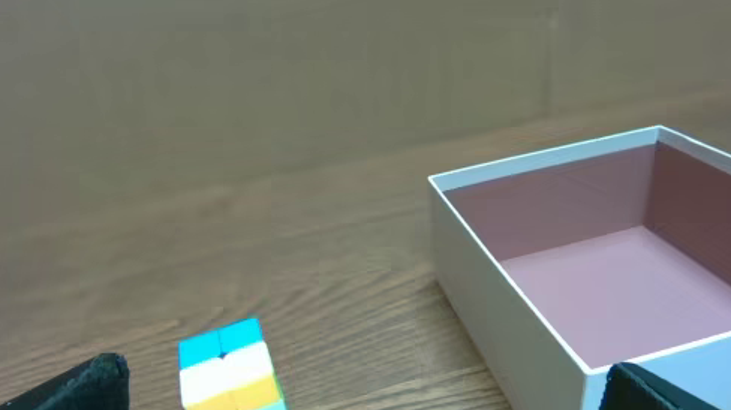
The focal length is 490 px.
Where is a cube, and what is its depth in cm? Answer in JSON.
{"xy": [232, 397], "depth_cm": 26.0}
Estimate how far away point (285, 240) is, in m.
0.473
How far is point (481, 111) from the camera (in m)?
0.636
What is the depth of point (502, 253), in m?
0.390
